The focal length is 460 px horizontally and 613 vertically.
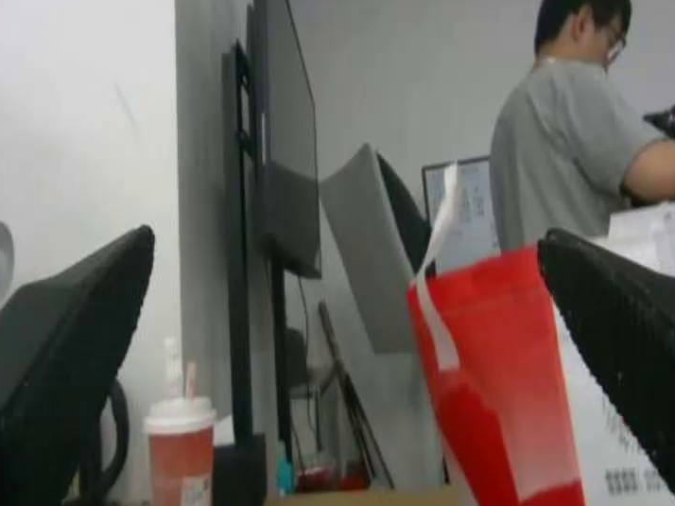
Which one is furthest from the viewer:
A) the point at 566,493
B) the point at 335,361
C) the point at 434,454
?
the point at 434,454

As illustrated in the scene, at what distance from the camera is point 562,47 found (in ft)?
4.144

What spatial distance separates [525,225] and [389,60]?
7.670 ft

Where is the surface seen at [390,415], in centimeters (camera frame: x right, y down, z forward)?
(38.3, 88.9, 339.1)

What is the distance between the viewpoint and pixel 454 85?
125.88 inches

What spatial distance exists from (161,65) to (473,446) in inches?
36.72

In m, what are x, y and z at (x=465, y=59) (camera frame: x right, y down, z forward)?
(0.881, -1.009, 3.207)

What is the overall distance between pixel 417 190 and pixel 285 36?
2060 mm

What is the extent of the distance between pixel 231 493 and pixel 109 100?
712mm

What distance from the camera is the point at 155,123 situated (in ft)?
3.335

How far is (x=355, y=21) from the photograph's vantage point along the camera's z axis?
10.890ft

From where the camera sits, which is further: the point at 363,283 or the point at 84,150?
the point at 363,283

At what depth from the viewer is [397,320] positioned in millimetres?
2078

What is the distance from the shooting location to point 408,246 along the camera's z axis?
192.9cm

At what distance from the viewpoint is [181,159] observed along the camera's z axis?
1029 millimetres

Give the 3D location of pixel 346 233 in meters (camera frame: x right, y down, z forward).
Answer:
(0.037, -0.069, 2.104)

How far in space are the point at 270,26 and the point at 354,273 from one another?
1.250 m

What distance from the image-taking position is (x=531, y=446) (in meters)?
0.350

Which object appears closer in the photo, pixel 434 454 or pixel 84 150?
pixel 84 150

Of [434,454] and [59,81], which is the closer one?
[59,81]

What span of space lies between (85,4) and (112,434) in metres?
0.758

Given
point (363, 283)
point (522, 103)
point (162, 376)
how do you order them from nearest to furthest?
point (162, 376) < point (522, 103) < point (363, 283)

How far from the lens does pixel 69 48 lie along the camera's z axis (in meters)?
1.041
